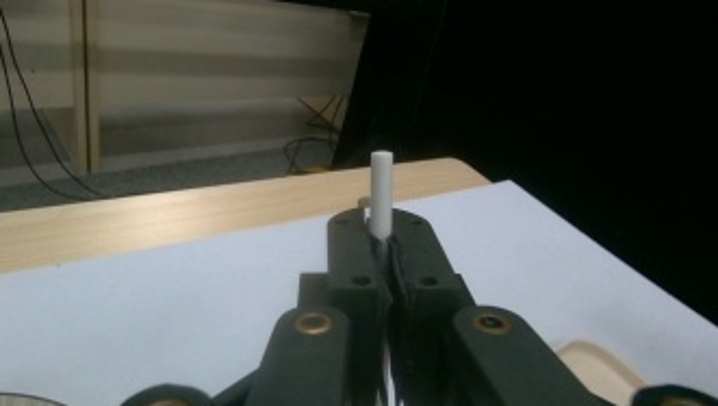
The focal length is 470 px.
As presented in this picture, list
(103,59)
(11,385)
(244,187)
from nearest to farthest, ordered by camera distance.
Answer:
(11,385)
(244,187)
(103,59)

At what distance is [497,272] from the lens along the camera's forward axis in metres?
0.51

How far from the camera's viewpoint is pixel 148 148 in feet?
5.46

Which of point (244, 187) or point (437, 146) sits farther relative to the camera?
point (437, 146)

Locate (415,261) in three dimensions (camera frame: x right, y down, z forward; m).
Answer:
(0.010, 0.011, 0.087)

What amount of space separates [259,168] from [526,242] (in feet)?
4.50

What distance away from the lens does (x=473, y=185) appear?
72.4 centimetres

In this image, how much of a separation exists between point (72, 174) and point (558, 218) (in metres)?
1.40

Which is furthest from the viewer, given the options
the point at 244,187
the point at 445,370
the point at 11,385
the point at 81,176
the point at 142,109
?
the point at 142,109

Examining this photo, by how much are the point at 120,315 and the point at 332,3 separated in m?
1.08

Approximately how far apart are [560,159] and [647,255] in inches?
11.67

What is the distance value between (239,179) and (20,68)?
75.0 centimetres

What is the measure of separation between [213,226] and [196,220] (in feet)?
0.06

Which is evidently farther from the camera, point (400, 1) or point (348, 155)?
point (348, 155)

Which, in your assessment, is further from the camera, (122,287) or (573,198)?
(573,198)

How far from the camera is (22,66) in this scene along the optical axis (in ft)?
3.84

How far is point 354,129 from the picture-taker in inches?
62.76

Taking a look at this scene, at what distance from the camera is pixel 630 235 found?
1092 millimetres

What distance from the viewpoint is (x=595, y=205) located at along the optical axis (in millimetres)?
1150

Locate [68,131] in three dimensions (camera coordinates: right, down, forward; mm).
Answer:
(-880, -217, 1374)

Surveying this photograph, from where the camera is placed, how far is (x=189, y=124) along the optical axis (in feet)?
5.98

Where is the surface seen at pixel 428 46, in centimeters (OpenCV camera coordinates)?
(21.2, -48.1, 148.3)

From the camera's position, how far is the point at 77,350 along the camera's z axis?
291 millimetres
